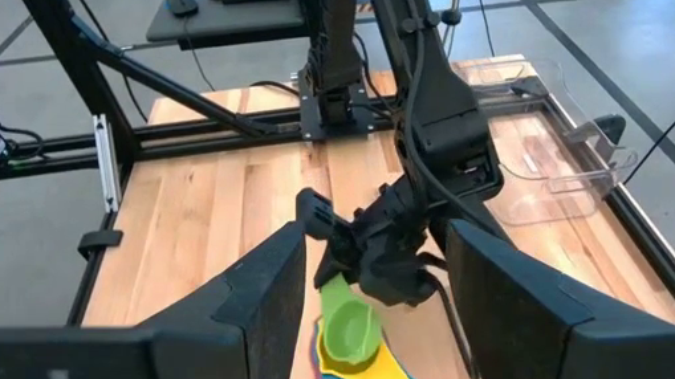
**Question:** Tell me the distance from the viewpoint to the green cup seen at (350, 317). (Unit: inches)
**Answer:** 18 inches

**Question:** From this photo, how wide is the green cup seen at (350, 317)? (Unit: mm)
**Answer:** 58 millimeters

